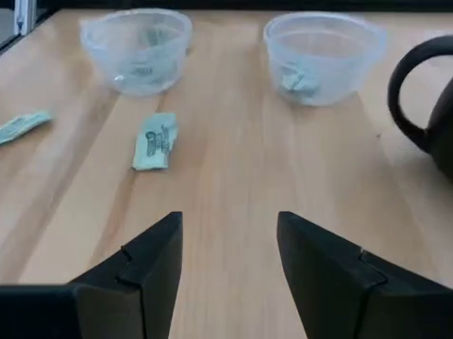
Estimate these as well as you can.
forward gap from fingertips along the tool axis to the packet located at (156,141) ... 143 millimeters
